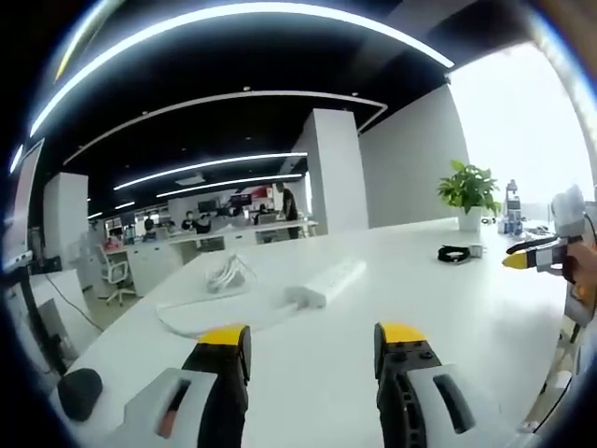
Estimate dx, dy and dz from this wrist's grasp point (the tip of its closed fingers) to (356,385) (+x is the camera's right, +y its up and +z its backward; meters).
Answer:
(0.048, -0.089, -0.016)

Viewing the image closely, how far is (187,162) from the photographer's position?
3.81m

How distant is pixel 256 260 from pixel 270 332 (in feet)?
1.52

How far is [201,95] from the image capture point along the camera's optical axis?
1838 millimetres

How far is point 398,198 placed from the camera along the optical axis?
3.12 m

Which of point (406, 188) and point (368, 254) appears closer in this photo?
point (368, 254)

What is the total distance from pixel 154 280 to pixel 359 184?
3241mm

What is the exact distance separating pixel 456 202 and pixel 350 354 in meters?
0.94

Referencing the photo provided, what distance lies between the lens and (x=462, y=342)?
151 mm

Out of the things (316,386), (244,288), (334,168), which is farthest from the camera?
(334,168)

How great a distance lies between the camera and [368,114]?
3.02 metres

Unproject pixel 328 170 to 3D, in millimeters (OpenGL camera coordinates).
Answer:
(314, 969, -2795)

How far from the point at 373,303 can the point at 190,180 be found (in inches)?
214.47

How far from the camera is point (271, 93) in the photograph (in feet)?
7.16

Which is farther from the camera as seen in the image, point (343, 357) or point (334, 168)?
point (334, 168)

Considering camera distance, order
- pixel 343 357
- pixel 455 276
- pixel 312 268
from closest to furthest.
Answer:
pixel 343 357 < pixel 455 276 < pixel 312 268

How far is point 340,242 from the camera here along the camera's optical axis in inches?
34.73

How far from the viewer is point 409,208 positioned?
2.90 m

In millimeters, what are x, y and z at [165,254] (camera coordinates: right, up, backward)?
(-1714, -220, -1931)

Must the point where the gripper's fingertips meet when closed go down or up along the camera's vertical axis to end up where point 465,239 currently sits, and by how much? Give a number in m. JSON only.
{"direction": "up", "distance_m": 0.037}

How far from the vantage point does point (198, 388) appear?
4.6 cm

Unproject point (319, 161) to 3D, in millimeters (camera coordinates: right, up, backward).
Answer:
(178, 1100, -2790)

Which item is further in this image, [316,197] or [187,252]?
[316,197]

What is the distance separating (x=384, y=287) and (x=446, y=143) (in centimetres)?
269.3

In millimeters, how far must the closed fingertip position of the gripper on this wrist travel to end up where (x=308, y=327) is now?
156

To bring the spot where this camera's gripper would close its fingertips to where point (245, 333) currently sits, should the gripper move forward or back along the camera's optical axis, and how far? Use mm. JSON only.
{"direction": "back", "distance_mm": 28}

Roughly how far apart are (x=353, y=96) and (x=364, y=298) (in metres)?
3.14
